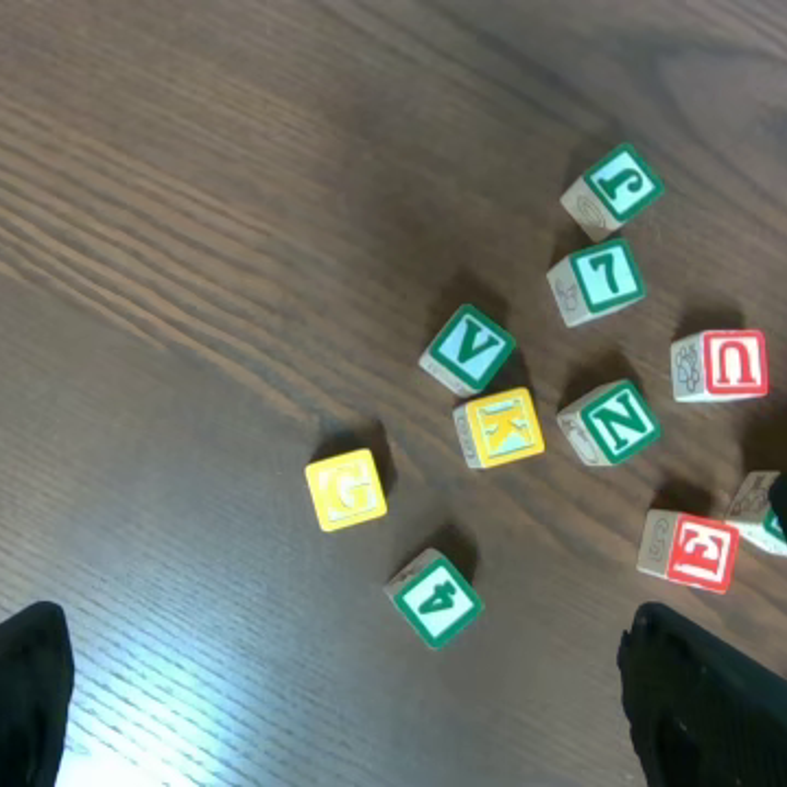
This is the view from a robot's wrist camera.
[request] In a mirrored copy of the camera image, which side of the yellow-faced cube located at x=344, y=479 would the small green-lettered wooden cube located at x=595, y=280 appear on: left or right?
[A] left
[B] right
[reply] A
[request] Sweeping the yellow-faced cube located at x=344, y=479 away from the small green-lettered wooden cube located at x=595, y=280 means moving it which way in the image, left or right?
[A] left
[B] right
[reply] A
